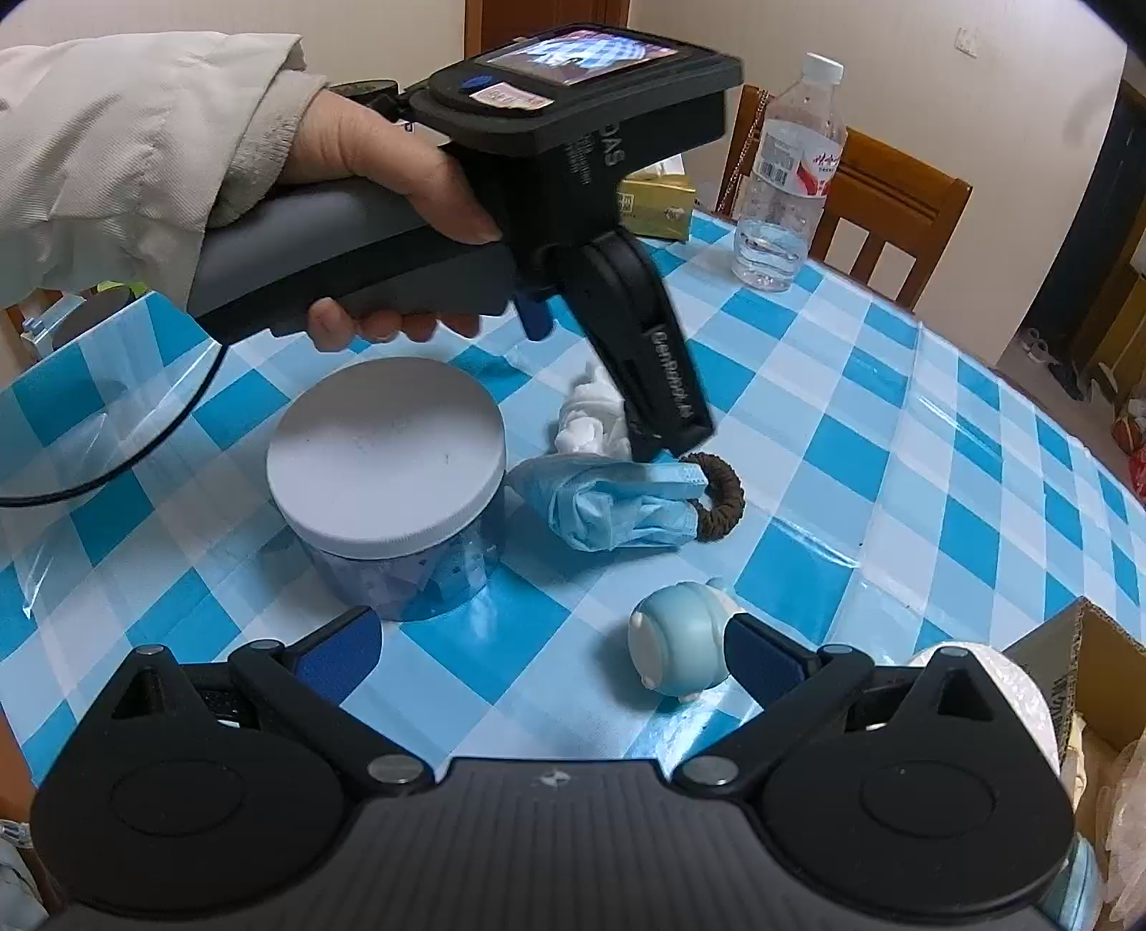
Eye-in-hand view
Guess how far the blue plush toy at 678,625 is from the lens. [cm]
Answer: 19.6 centimetres.
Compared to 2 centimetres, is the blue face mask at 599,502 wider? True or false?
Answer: True.
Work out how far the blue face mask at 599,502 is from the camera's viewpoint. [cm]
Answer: 21.1 centimetres.
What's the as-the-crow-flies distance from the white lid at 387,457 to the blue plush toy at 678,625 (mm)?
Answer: 129 millimetres.
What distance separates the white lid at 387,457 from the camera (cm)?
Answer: 19.9 centimetres.
